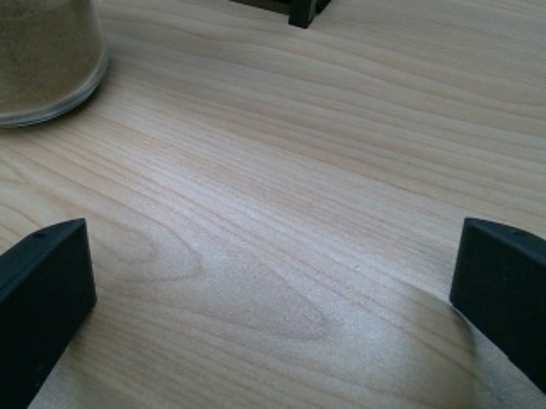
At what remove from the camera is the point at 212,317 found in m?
0.116

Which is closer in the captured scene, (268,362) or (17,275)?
(17,275)

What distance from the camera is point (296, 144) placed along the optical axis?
0.163 meters

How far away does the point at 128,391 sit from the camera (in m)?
0.101

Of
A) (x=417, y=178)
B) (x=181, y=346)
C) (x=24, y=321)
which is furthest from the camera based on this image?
(x=417, y=178)

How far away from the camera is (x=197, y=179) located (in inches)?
5.77

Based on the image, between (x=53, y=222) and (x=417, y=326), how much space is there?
0.427 feet

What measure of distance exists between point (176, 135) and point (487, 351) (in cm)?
13.7

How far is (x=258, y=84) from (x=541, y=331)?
0.491ft

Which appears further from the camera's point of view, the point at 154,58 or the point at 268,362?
the point at 154,58

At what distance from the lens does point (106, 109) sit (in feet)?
0.540

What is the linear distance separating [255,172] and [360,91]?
76mm

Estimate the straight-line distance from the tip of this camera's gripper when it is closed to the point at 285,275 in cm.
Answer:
2.4

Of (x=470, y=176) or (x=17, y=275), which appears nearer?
(x=17, y=275)

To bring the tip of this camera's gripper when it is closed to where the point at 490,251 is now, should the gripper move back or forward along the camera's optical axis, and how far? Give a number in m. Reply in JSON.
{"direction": "back", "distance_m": 0.028}

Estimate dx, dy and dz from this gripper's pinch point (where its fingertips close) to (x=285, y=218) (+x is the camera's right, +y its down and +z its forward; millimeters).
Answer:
(7, -1, 27)

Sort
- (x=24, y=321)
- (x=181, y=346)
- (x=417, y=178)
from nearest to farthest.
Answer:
(x=24, y=321), (x=181, y=346), (x=417, y=178)

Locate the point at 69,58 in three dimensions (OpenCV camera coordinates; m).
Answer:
(-0.084, -0.060, 0.144)

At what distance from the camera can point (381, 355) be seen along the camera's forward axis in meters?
0.115

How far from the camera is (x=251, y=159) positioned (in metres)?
0.155

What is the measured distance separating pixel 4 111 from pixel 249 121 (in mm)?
103

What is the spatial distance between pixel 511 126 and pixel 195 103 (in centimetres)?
14.7

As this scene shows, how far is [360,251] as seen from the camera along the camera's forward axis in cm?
13.5

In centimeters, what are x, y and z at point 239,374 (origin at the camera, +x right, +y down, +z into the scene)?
(-1.0, 4.9, 10.7)

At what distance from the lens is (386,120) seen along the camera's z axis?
17.7cm

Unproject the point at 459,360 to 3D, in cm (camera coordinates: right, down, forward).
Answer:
(5.6, 4.7, 11.7)

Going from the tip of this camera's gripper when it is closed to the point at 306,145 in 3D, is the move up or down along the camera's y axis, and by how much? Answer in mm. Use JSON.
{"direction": "up", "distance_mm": 32}
